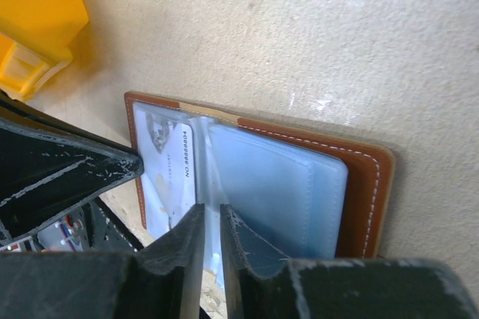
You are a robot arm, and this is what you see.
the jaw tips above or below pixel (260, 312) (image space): Above.
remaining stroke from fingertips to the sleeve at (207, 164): 1.5 centimeters.
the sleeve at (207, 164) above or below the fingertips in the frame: Above.
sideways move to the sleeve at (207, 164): Left: 0.2 centimeters.
